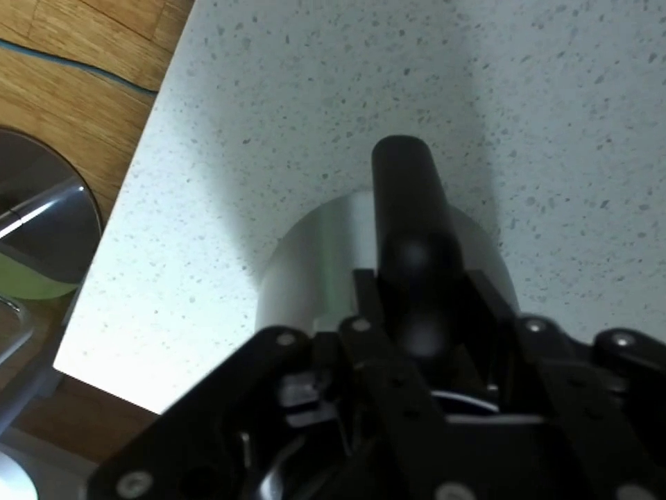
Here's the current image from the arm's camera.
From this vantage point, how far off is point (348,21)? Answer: ~27.3 cm
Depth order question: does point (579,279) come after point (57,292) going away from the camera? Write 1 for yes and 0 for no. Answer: 0
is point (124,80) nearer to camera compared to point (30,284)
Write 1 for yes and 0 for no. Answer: 1
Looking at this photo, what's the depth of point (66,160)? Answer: ~127.8 cm
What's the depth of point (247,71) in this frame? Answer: ~28.5 cm
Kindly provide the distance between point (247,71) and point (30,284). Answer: ~141.8 cm
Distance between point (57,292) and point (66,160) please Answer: ~40.3 cm
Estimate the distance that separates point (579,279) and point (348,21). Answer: ~21.5 cm
